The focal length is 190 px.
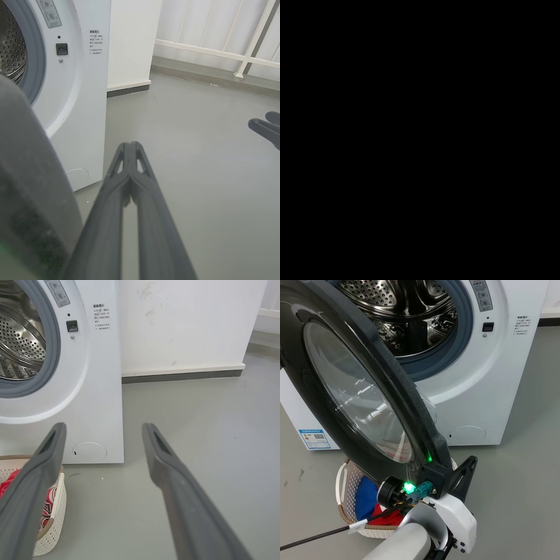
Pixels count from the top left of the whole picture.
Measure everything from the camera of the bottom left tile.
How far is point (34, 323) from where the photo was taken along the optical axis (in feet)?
2.286

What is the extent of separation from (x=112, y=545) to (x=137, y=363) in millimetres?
855

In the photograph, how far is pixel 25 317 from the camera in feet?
2.225

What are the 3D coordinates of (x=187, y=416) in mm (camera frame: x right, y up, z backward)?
(206, 15, -935)

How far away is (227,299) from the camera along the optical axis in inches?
37.31

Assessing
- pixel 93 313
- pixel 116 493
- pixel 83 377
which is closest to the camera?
pixel 93 313

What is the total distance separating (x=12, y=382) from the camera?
0.479 meters

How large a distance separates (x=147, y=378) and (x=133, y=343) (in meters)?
0.217

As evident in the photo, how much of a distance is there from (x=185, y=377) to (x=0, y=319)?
3.129ft

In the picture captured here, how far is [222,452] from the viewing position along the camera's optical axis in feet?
2.550

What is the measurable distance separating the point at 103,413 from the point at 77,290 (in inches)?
11.51

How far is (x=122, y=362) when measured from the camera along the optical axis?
3.459 ft

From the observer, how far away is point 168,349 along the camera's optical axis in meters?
1.046

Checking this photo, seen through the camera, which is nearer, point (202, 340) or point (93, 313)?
point (93, 313)

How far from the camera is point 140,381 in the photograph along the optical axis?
1.141 m

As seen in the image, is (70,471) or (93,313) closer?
(93,313)

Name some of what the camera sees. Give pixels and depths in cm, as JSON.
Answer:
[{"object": "basket", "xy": [51, 529], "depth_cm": 40.3}]

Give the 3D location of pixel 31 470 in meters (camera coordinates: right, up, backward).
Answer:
(-0.045, -0.021, -0.074)
